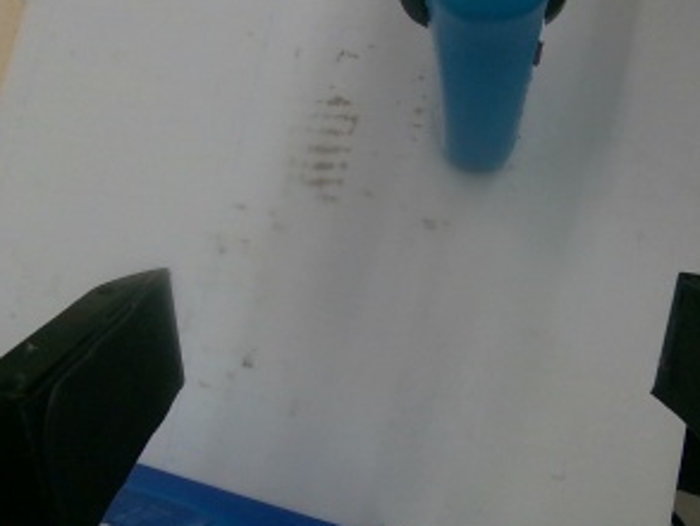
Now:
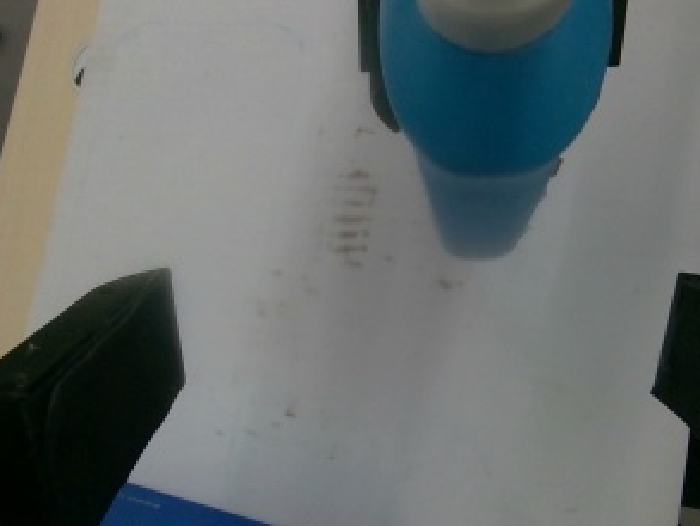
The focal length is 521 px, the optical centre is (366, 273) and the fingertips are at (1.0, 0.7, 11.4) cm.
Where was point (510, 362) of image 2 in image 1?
[496, 310]
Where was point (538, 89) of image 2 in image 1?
out of view
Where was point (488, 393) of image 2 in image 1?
[471, 345]
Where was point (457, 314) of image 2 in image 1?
[441, 256]
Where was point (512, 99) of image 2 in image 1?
out of view
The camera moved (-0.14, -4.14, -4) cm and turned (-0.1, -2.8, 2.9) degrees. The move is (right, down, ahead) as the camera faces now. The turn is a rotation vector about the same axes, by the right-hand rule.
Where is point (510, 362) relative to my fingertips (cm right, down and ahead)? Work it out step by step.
Same point in image 1: (496, 310)
Lens distortion: small
Corrected for the turn = (496, 310) rotated by (0.1, 2.8, -2.9) degrees = (525, 302)
Parallax in y = 302 - 362 = -60 px
Pixels from centre = 302 - 273 = 29 px
Depth = (focal length * move down - pixels from centre * move ahead) / parallax = (521 * (-4.14) - 29 * (-4)) / (-60) = (-2156.94 - (-116)) / (-60) = -2040.94 / (-60) = 34.0 cm
Right of the camera = (x - centre x) * depth / focal length = (510 - 366) * 34.0 / 521 = 9.4 cm
Down from the camera = (y - centre y) * depth / focal length = (362 - 273) * 34.0 / 521 = 5.8 cm
From the fingertips = (right, down, depth) - fingertips = (9.4, 5.8, 34.0) - (1.0, 0.7, 11.4) = (8.4, 5.1, 22.6) cm
If I closed now, would that point be between the fingertips? no
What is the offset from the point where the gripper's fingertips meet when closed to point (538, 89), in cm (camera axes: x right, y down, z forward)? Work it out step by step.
Same point in image 1: out of view, so can't triangulate
Depth ≈ 10.8 cm
Right of the camera = (x - centre x) * depth / focal length = (538 - 366) * 10.8 / 521 = 3.6 cm
Down from the camera = (y - centre y) * depth / focal length = (89 - 273) * 10.8 / 521 = -3.8 cm
From the fingertips = (right, down, depth) - fingertips = (3.6, -3.8, 10.8) - (1.0, 0.7, 11.4) = (2.6, -4.5, -0.6) cm
If I closed now, would that point be between the fingertips? no
